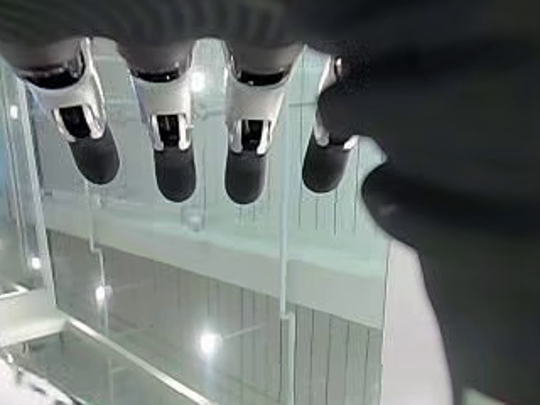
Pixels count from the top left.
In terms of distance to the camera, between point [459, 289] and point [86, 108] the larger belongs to point [86, 108].
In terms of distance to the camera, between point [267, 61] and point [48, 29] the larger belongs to point [267, 61].
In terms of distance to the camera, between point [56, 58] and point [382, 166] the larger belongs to point [56, 58].
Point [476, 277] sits 6.5 centimetres from the camera.
